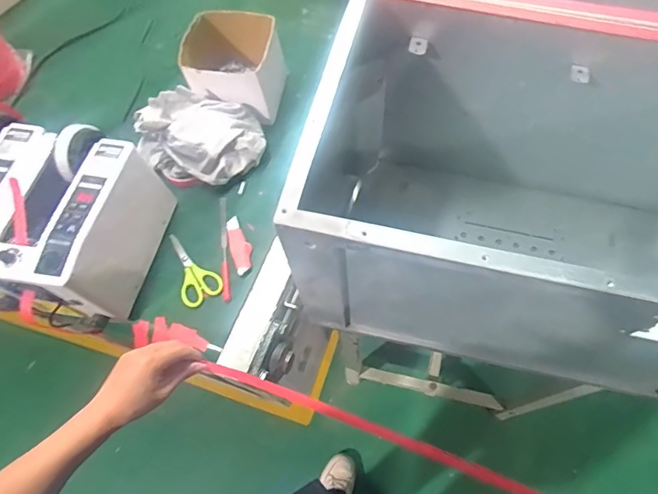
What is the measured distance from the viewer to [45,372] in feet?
4.845

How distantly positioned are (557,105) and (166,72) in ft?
2.309

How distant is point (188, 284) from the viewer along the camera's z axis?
0.673 meters

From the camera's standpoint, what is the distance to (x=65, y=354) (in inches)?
58.11

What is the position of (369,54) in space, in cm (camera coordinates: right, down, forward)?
(4.6, -21.4, 49.1)

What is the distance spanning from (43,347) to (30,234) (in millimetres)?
1064

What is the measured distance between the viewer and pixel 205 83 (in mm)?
726

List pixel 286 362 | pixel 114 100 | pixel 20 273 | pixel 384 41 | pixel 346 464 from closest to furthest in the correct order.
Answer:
pixel 384 41 < pixel 20 273 < pixel 286 362 < pixel 114 100 < pixel 346 464

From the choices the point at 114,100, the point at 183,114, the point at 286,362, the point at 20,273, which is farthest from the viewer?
the point at 114,100

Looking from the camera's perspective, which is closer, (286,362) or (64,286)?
(64,286)

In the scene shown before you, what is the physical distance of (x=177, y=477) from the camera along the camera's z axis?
4.273ft

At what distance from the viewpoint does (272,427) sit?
4.335ft

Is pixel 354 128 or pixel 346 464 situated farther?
pixel 346 464

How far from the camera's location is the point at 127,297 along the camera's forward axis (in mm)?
649

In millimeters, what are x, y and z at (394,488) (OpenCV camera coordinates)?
(180, 655, 1189)

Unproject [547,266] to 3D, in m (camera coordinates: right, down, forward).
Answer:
(0.169, 0.015, 0.327)

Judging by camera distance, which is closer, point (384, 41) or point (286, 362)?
point (384, 41)

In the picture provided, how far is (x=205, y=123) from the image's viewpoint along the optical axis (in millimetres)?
710

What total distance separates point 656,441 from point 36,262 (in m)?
1.489

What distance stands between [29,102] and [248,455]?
3.379 ft

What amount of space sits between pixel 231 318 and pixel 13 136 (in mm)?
375

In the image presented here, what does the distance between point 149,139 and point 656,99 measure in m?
0.747

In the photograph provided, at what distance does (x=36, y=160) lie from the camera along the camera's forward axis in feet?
2.029
